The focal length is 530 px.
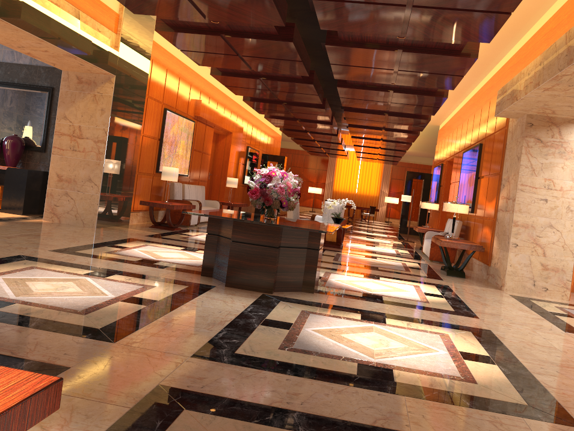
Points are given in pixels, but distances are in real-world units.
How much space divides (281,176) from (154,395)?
3826mm

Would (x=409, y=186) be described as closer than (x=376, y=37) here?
No

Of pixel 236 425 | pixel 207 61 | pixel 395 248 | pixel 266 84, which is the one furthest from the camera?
pixel 395 248

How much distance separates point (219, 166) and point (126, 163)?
23.1 ft

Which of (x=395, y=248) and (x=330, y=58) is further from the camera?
(x=395, y=248)

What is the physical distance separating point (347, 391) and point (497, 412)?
34.1 inches

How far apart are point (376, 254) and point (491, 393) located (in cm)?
792

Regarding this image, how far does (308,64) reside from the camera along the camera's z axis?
31.5 feet

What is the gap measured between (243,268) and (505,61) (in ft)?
23.5

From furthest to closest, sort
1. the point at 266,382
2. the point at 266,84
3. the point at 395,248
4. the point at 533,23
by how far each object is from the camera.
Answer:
the point at 395,248
the point at 266,84
the point at 533,23
the point at 266,382

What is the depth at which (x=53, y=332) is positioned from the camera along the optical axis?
11.4 ft

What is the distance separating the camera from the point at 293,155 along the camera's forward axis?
33.4m

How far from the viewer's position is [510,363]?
4.17m

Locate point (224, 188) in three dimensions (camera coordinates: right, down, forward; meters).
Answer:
(-2.04, -0.87, 17.26)

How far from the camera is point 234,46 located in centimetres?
842

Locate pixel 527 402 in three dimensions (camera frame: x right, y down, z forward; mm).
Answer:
(1481, 1146, 3330)

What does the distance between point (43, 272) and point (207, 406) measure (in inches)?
129

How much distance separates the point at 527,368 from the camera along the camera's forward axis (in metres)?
4.10

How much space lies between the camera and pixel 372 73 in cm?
905

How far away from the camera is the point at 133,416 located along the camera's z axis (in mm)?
2453

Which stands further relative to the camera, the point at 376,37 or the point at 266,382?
the point at 376,37

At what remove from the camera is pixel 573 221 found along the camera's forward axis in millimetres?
8020

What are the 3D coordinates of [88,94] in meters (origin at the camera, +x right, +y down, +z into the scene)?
(-3.57, -2.16, 9.48)
